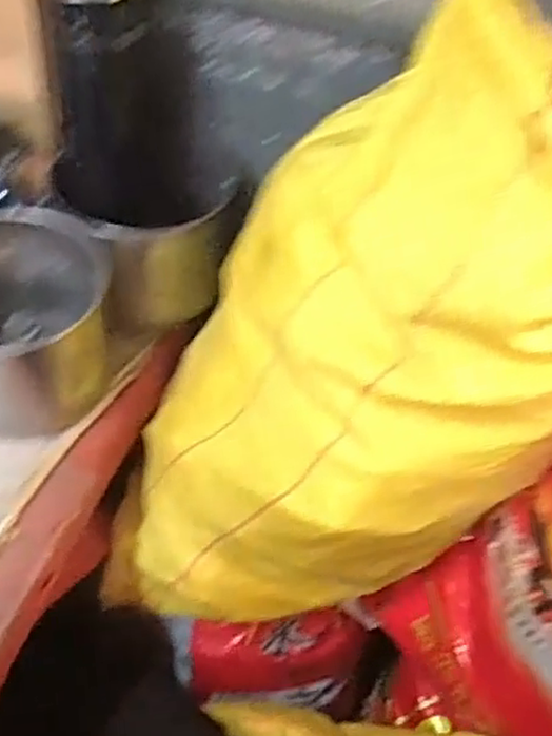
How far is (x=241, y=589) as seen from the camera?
1.873 feet

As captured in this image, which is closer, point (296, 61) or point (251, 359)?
point (251, 359)

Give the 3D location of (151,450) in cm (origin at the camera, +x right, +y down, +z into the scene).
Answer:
(-9.8, 6.6, 59.0)

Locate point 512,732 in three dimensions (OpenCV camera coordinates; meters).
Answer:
(0.162, 0.251, 0.516)

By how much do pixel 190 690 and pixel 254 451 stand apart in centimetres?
27.4

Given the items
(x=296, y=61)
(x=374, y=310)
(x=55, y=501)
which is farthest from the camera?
(x=296, y=61)

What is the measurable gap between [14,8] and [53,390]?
266 mm

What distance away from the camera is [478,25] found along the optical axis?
0.38m

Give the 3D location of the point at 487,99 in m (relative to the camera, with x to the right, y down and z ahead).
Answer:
(0.092, -0.116, 0.388)

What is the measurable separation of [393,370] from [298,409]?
0.224 ft

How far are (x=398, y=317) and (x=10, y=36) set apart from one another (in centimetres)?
36.1

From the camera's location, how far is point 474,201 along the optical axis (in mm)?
402

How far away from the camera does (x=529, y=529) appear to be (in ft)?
1.71

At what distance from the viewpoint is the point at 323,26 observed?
21.93 inches

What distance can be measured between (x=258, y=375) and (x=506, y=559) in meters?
0.20

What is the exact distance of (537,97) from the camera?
1.266 ft

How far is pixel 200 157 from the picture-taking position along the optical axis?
0.62 metres

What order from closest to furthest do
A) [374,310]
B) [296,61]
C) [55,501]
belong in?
[374,310] < [55,501] < [296,61]

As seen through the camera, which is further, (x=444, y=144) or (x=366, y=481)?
(x=366, y=481)

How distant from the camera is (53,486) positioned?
0.51 metres

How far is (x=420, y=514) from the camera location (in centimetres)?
49.4

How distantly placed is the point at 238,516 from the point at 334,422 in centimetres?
10.8
